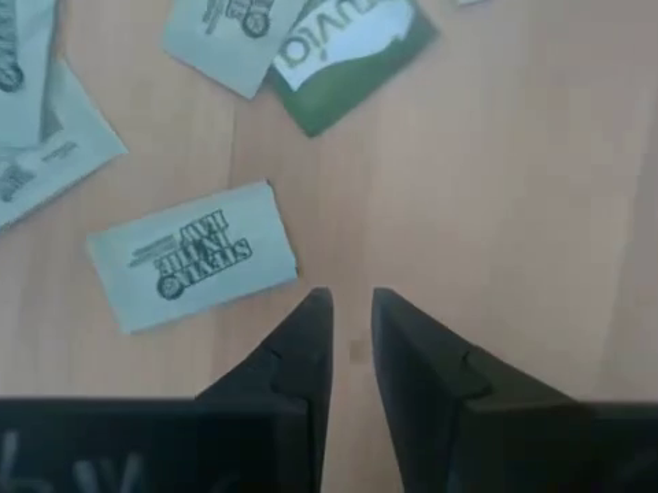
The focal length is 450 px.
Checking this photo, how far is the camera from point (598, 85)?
155 millimetres

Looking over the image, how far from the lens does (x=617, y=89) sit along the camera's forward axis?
156 millimetres

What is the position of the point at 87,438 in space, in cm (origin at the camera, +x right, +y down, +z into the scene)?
(-2.0, 1.6, 3.5)

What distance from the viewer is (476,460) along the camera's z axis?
58 millimetres

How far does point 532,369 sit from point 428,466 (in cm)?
10.8

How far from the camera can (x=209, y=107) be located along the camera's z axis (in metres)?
0.139

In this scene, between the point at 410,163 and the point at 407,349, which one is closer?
the point at 407,349

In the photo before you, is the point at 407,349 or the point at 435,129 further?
the point at 435,129

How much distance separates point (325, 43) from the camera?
0.461ft

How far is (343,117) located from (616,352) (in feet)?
0.428

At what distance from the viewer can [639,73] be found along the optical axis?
157mm

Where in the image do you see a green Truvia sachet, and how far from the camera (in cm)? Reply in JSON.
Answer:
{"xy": [347, 56], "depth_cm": 14.2}

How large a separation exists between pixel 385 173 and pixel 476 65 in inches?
1.80

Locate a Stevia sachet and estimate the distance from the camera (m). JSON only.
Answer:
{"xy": [193, 256], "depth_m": 0.144}

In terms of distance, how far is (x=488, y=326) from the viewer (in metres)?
0.161

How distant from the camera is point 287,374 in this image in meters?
0.068

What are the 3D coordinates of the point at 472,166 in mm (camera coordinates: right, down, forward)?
(48, -27, 153)

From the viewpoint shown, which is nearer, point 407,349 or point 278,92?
point 407,349

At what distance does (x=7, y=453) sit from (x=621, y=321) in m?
0.187
